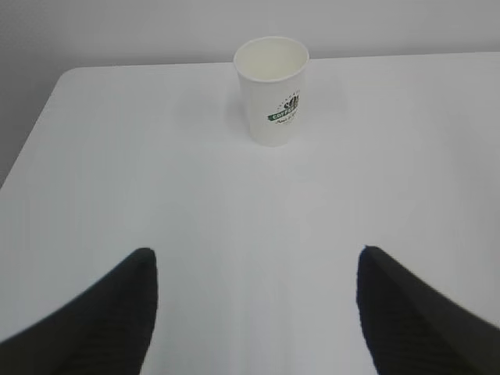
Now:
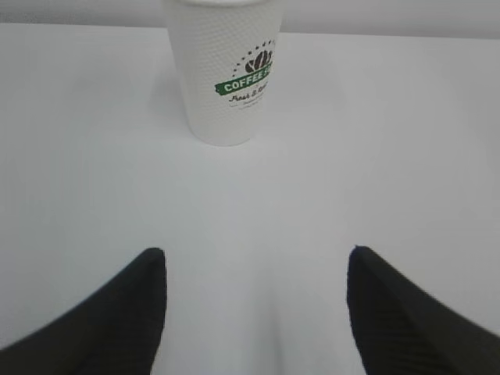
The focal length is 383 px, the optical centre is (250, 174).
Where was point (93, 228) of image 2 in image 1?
[207, 195]
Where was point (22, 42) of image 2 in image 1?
[140, 80]
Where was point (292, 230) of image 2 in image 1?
[312, 194]
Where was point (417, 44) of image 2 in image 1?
[406, 62]
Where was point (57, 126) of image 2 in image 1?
[176, 138]
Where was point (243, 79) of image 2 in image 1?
[283, 112]
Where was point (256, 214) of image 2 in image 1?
[292, 186]
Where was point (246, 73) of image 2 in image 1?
[284, 108]
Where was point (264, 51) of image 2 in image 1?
[294, 97]
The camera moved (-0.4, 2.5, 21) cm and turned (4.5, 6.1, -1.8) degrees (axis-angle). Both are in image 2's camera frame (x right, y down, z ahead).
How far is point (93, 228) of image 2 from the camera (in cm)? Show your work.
Match in image 1: (207, 195)
Lens distortion: small
Corrected for the turn = (207, 195) rotated by (-4.5, -6.1, 1.8) degrees = (163, 224)
Shift in x = 163 - 93 = 70 px
Pixels from centre = 163 - 250 = -87 px
Depth = (focal length · move right - pixels from centre · move ahead) / shift = (383 · (-0.4) - (-87) · 21) / 70 = (-153.2 - (-1827)) / 70 = 1673.8 / 70 = 23.9 cm
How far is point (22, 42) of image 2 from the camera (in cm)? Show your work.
Match in image 1: (140, 80)
Lens distortion: small
Corrected for the turn = (140, 80) rotated by (-4.5, -6.1, 1.8) degrees = (99, 104)
Shift in x = 99 - 22 = 77 px
Pixels from centre = 99 - 250 = -151 px
Depth = (focal length · move right - pixels from centre · move ahead) / shift = (383 · (-0.4) - (-151) · 21) / 77 = (-153.2 - (-3171)) / 77 = 3017.8 / 77 = 39.2 cm
